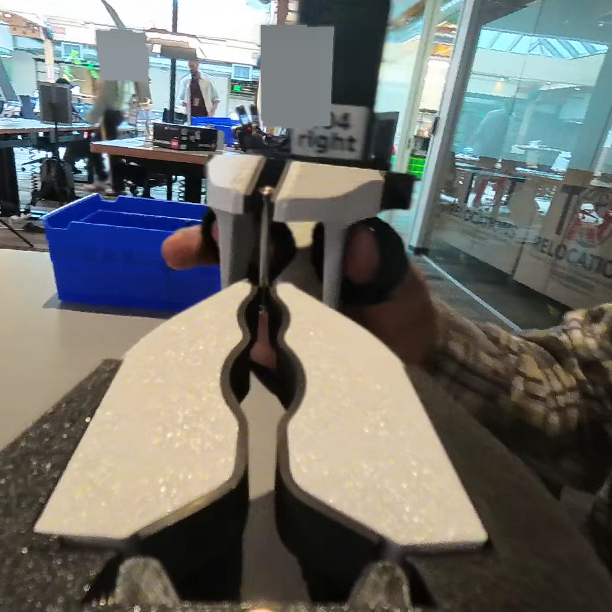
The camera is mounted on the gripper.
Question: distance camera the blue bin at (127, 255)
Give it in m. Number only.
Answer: 0.53

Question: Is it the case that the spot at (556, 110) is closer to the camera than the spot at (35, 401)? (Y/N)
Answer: N

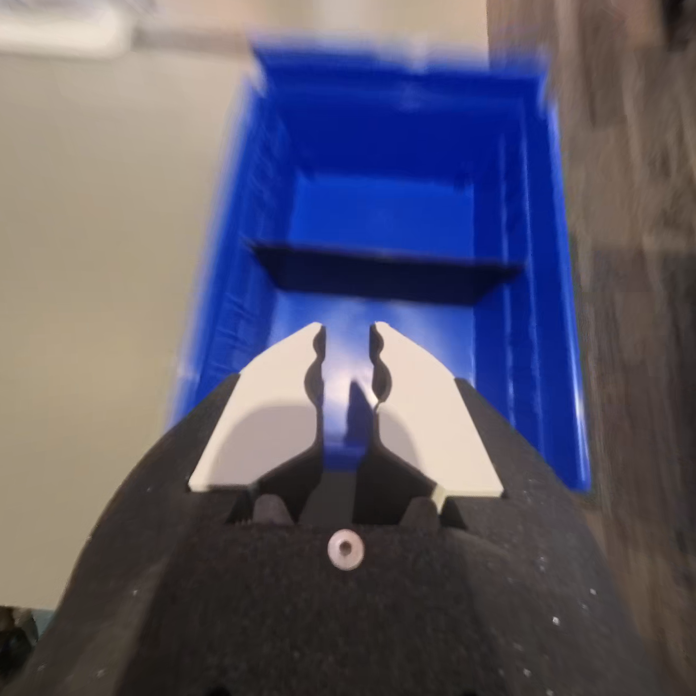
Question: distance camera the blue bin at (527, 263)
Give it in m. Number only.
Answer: 0.20

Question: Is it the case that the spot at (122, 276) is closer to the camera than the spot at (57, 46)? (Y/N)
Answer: Y

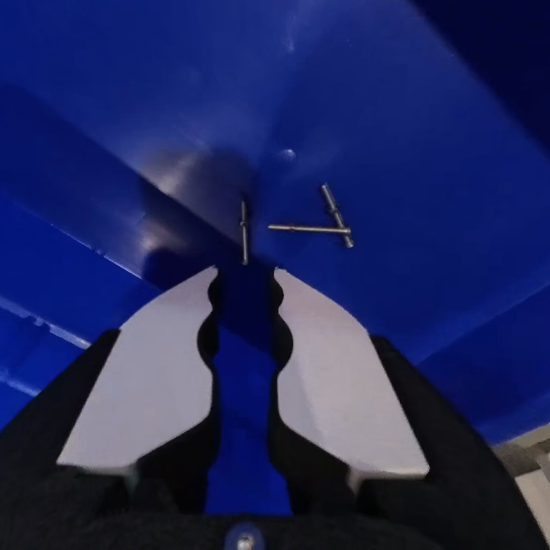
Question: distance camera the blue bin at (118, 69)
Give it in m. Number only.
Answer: 0.13

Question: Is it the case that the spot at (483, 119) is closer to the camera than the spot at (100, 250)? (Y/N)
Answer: Y

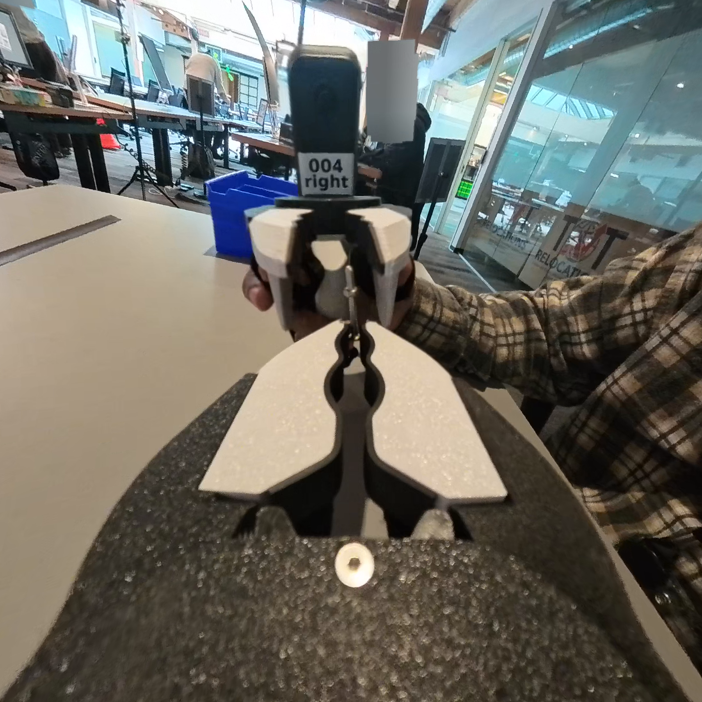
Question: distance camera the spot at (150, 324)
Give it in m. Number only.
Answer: 0.32

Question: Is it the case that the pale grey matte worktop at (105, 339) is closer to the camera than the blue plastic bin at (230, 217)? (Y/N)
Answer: Y

